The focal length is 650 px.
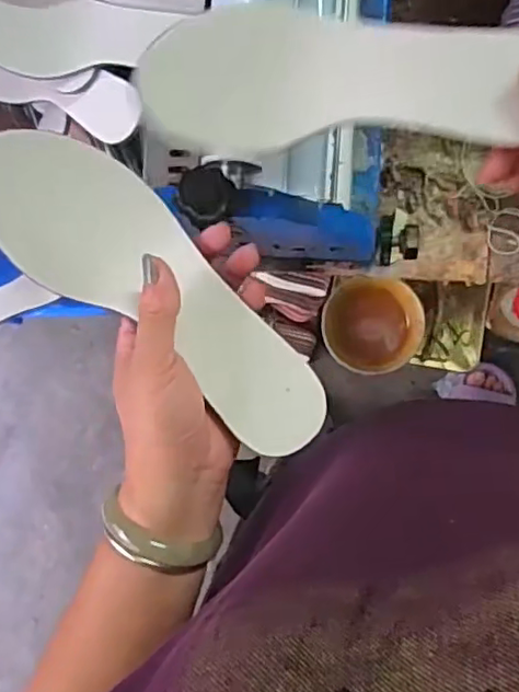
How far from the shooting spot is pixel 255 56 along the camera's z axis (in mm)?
382

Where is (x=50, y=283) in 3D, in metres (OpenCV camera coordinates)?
(-0.117, -0.035, 0.363)

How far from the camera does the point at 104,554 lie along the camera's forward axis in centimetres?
36.7

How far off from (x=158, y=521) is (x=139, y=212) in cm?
17.2

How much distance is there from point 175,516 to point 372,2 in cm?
55.7

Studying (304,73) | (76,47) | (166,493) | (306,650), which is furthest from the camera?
(76,47)

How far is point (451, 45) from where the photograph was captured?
1.170 feet

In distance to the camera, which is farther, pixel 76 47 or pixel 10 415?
pixel 10 415

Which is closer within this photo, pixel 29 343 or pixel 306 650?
pixel 306 650

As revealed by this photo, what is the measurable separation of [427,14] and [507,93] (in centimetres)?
38.7

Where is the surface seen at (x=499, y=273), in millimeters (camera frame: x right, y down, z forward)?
(246, -75, 667)

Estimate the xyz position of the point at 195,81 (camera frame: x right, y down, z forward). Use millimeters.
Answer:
(-38, -157, 383)

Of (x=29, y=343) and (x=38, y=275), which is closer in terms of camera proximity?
(x=38, y=275)

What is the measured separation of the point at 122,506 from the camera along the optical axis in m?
0.359

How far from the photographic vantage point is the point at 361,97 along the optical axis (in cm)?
38.4

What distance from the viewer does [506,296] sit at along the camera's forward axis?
3.291 feet

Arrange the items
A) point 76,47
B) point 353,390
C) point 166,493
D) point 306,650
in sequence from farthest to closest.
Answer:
point 353,390
point 76,47
point 166,493
point 306,650

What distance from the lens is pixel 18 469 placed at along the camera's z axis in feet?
4.991

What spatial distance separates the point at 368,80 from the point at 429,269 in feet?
1.063

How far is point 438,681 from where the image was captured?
0.188 meters

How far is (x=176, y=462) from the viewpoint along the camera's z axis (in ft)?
1.126

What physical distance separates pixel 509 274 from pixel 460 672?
54.3 cm

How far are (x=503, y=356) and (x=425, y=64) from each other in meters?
1.096
